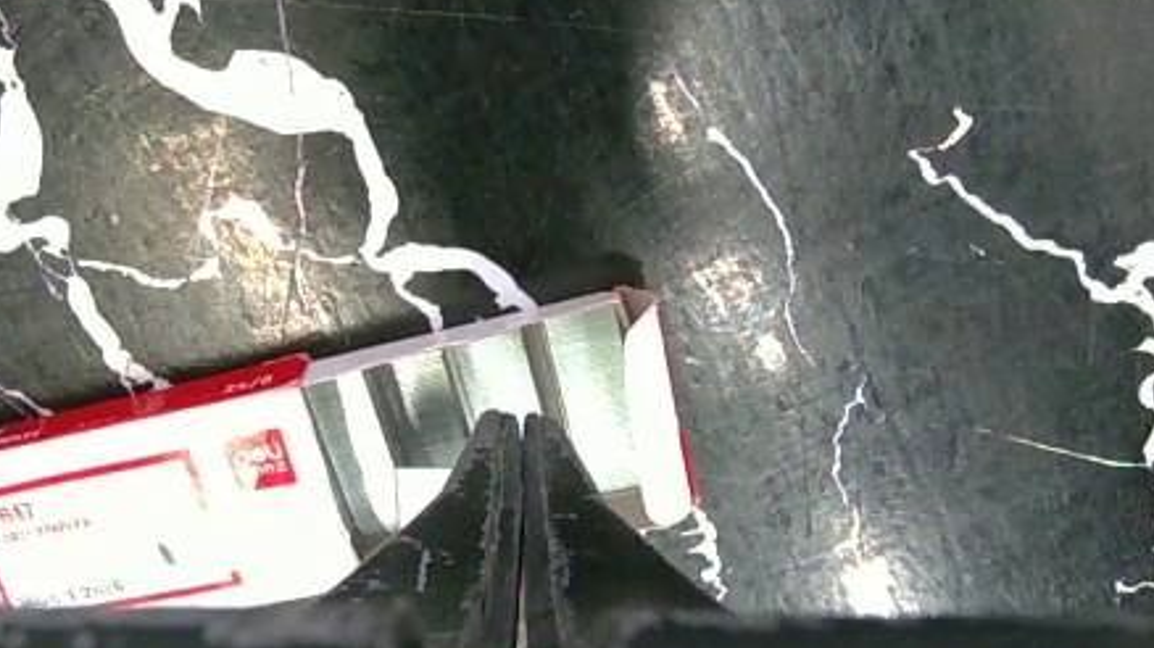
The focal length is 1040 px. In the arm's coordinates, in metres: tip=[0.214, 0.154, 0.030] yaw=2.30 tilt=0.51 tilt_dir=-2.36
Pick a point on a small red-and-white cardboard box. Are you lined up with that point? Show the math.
Small red-and-white cardboard box: at (185, 493)
Where the gripper would land: (529, 402)
Gap right in the picture ~ -0.055 m
Gap up in the picture ~ -0.014 m
Picture right, in the arm's axes = (cos(yaw), sin(yaw)) = (cos(2.30), sin(2.30)) = (-0.666, 0.746)
Picture up, in the arm's axes = (-sin(yaw), cos(yaw)) = (-0.746, -0.666)
Move = gap right * picture right + gap up * picture up = -0.055 * (-0.666, 0.746) + (-0.014) * (-0.746, -0.666) = (0.047, -0.032) m
Target = tip + move = (0.214, 0.154) + (0.047, -0.032) = (0.261, 0.122) m
Distance to move = sqrt(0.047**2 + (-0.032)**2) = 0.057 m
Lined up (within 0.02 m)? 0.057 >= 0.02, so no
